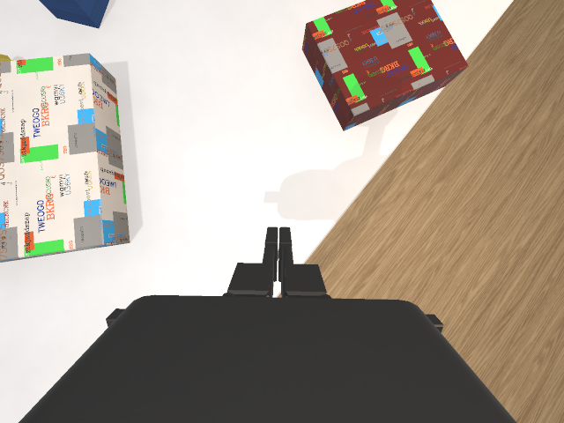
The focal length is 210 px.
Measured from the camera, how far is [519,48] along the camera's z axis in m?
1.009

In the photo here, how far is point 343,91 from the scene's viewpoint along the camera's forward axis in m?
0.198

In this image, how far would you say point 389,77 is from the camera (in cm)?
20.1

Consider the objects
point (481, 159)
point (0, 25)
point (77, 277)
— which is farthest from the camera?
point (481, 159)

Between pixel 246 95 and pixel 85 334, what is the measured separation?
0.279m

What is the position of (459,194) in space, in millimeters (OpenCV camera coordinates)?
(775, -75, 922)

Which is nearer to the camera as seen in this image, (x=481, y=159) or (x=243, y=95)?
(x=243, y=95)

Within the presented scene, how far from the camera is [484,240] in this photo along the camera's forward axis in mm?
907

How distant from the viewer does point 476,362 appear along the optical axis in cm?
85.4

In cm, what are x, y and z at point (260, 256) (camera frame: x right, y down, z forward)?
(-2.1, 4.5, 21.0)

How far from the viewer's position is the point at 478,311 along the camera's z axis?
2.872ft

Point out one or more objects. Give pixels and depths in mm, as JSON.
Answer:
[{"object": "box", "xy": [380, 56], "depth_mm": 203}]

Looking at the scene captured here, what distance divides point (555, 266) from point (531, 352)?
0.378m

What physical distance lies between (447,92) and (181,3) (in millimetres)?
1181

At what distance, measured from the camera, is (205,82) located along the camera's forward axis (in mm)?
225

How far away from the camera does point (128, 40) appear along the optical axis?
0.741ft

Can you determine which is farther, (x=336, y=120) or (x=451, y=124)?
(x=451, y=124)

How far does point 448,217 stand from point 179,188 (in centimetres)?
107.9
